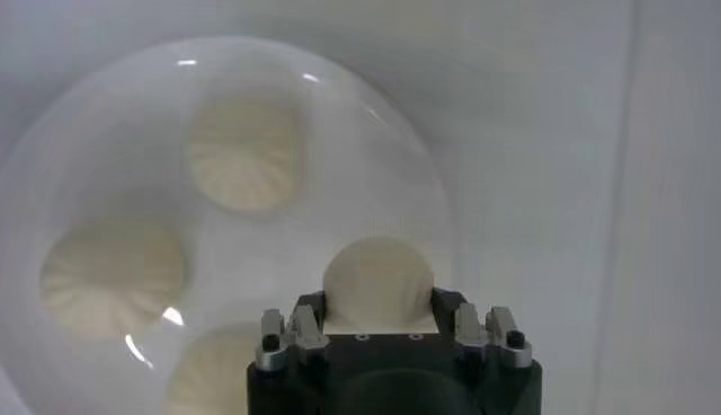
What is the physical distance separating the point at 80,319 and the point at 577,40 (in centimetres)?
47.1

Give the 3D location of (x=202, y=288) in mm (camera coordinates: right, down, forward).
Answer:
(-118, 54, 271)

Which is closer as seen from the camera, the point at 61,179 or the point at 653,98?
the point at 61,179

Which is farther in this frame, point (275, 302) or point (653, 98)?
point (653, 98)

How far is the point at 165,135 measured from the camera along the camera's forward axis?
255 millimetres

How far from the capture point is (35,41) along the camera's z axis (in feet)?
0.789

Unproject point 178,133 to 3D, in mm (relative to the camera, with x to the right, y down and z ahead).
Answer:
(-129, -56, 257)

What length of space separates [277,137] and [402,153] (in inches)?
3.76

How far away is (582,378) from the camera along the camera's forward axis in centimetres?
37.8

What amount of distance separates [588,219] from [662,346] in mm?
158

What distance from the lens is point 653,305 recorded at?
14.77 inches

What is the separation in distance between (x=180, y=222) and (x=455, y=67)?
25.4cm

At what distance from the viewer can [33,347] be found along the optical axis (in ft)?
0.793

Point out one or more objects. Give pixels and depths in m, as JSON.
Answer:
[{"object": "white plate", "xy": [434, 196], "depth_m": 0.295}]

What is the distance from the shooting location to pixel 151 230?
0.849 feet

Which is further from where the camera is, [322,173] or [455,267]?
[455,267]

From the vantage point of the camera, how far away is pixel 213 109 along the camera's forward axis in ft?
0.854

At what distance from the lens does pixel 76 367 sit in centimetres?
25.0
